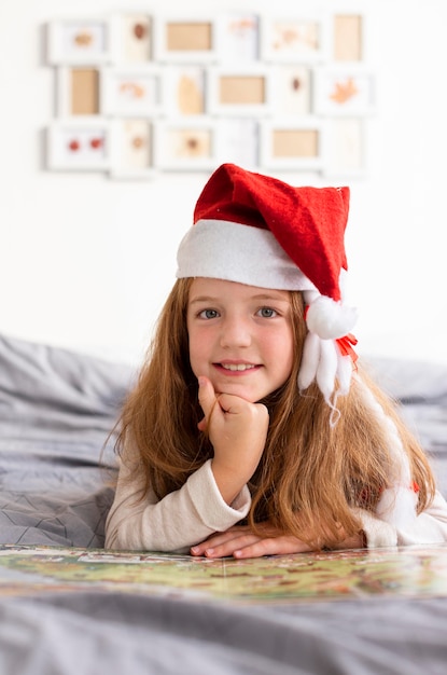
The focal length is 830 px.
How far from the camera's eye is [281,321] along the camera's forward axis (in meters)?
1.02

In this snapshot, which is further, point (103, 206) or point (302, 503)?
point (103, 206)

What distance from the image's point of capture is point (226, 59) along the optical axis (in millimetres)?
2818

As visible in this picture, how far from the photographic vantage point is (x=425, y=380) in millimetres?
2059

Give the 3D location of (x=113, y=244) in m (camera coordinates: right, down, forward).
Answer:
(-0.38, -0.32, 2.85)

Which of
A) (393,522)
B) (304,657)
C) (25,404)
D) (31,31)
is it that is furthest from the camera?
(31,31)

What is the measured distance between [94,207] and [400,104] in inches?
44.2

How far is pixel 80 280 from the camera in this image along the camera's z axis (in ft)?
9.36

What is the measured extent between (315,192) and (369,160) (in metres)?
1.95

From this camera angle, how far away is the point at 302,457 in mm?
1059

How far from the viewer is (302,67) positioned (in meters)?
2.84

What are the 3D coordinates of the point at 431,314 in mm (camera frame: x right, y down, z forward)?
(728, -81, 2891)

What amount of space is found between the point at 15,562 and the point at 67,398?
1.13 meters

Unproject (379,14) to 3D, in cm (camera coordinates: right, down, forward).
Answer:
(54, -111, 285)

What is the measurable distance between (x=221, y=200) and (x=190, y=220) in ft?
5.90

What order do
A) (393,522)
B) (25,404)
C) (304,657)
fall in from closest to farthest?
(304,657)
(393,522)
(25,404)

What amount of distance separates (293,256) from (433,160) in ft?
6.90

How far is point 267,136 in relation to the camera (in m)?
2.82

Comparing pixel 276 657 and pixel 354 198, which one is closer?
pixel 276 657

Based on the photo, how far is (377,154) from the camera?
9.45 ft

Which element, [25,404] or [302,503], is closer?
[302,503]

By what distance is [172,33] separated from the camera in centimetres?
281

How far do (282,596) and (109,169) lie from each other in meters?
2.34
